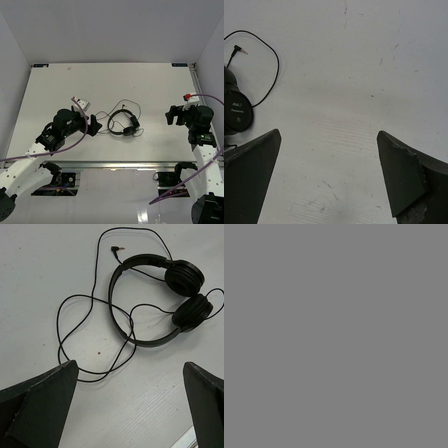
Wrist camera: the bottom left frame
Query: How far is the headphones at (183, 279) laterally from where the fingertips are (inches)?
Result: right by 3.2
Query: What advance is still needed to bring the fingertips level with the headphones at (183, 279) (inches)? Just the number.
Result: 8.0
